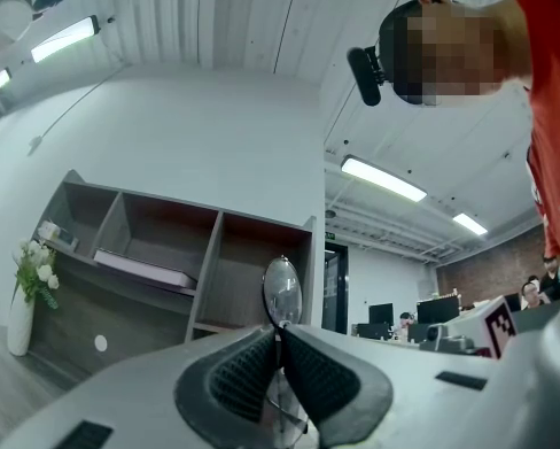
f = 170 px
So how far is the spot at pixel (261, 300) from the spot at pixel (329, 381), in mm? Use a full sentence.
The estimated distance from the spot at pixel (329, 381) to the spot at pixel (261, 300) is 450 mm.

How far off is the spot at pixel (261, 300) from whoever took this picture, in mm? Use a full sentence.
Relative to the camera, the spot at pixel (261, 300) sits at a depth of 474 mm.

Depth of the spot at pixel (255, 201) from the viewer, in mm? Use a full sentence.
Relative to the camera, the spot at pixel (255, 201) sits at a depth of 638 mm.

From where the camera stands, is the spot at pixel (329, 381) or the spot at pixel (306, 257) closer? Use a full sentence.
Of the spot at pixel (306, 257) and the spot at pixel (329, 381), the one nearer the lens is the spot at pixel (329, 381).

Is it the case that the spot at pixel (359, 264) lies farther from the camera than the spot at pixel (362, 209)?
yes

